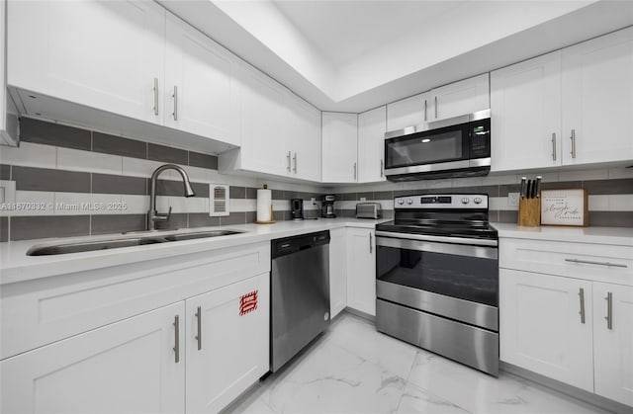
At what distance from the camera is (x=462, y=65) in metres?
1.62

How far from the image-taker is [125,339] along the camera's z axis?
0.78 m

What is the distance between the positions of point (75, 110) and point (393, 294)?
2.20 m

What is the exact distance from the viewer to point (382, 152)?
2248mm

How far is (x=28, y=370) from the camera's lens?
2.01ft

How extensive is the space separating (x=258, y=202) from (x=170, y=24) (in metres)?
1.24

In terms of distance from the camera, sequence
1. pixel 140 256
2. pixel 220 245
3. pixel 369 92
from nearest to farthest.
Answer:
pixel 140 256, pixel 220 245, pixel 369 92

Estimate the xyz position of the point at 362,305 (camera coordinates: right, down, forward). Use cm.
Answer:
(42, 90, 201)

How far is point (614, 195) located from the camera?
1.51 meters

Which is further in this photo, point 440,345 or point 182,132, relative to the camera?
point 440,345

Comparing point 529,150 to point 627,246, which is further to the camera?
point 529,150

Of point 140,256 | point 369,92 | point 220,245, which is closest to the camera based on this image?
point 140,256

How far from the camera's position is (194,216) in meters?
1.59

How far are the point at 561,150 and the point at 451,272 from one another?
107cm

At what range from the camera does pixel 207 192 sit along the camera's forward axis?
1663 millimetres

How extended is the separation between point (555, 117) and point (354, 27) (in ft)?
5.07

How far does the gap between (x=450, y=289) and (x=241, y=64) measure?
84.6 inches

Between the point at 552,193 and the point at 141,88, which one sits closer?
the point at 141,88

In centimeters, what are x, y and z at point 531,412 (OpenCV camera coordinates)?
(113, 108, 115)

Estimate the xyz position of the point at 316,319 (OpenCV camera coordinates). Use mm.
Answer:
(4, 856, 1675)

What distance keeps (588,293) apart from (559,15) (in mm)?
1507

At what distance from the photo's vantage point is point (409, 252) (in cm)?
170

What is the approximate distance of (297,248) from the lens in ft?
4.93
